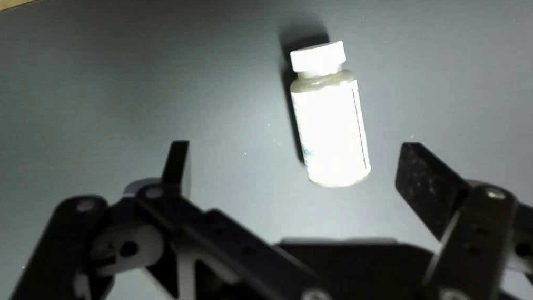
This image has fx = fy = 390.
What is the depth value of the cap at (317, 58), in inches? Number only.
11.5
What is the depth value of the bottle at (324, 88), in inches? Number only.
11.4
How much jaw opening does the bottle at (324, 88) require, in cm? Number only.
4.9
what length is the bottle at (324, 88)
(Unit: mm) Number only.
110
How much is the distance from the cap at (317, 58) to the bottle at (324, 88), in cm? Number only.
2.4
